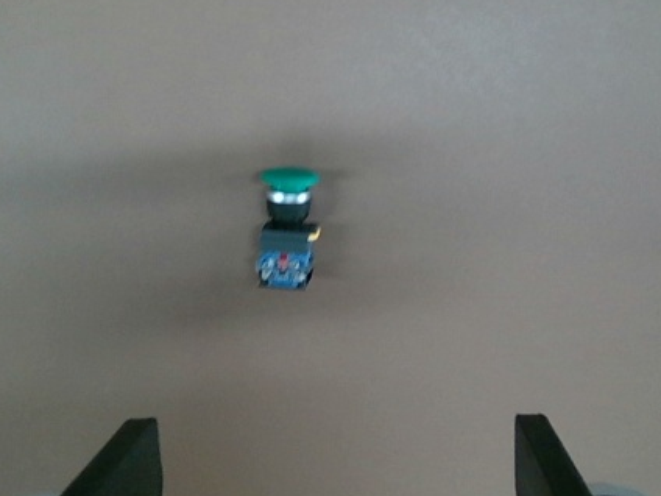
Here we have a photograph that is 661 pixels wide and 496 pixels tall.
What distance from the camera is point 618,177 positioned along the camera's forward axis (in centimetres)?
40.3

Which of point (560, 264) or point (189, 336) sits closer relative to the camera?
point (560, 264)

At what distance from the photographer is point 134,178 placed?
428 millimetres

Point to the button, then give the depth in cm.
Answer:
(289, 226), 41.0 cm

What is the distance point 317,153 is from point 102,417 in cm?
25.6

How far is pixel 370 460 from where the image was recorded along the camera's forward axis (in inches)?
18.39

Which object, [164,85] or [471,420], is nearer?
[164,85]

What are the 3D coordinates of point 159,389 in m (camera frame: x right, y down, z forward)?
(-0.125, 0.104, 0.464)

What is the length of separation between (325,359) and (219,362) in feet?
0.255

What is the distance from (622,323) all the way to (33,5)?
1.525ft

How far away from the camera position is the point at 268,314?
44.5 cm

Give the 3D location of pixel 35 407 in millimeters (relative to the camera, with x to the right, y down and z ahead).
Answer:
(-219, 118, 474)

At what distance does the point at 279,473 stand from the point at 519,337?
0.209 m

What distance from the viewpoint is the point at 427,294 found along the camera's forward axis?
0.433 m

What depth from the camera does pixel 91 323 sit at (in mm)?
456

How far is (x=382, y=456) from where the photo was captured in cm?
46.6

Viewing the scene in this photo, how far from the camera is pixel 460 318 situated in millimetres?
436

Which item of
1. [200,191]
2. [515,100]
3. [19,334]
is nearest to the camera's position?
[515,100]
